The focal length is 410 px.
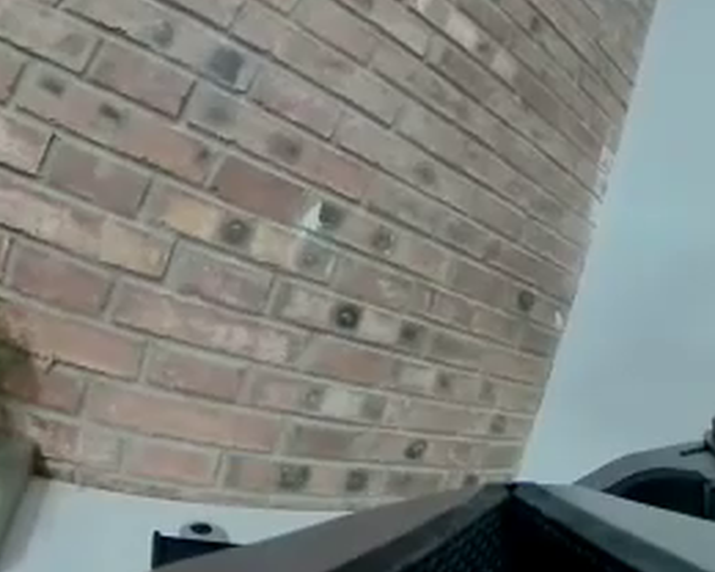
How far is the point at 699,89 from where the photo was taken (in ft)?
1.976

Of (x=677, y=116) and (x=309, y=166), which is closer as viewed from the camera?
(x=309, y=166)

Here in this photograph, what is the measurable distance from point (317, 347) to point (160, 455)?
24.1 centimetres

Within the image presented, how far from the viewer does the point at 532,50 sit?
2.087 ft

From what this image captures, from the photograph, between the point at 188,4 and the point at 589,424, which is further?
the point at 589,424

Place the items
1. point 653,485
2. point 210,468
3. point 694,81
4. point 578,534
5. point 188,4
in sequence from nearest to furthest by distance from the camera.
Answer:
point 578,534 < point 653,485 < point 188,4 < point 210,468 < point 694,81

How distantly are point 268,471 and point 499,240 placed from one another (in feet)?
1.634

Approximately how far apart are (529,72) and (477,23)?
132 mm

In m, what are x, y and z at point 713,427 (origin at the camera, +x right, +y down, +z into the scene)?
(0.156, 0.068, 0.137)

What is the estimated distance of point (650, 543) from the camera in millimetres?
54

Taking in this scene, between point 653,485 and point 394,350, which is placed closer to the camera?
point 653,485

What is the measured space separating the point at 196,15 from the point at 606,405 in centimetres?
85.0

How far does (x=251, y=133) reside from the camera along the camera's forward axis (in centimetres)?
51.1

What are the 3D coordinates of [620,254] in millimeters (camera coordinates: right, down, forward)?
(496, -64, 687)

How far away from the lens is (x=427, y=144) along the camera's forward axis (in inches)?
23.38

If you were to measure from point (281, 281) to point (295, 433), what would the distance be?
20.7 cm

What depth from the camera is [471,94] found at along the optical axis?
0.608 m

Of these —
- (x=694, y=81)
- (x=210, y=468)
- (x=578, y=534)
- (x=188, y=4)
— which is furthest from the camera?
(x=694, y=81)

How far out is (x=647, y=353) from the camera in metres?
0.588

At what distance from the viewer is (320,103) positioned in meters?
0.534

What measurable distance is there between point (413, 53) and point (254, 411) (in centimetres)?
53.9

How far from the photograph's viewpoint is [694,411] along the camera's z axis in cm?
49.1

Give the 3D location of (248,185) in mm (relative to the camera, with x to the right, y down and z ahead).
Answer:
(-134, -119, 519)
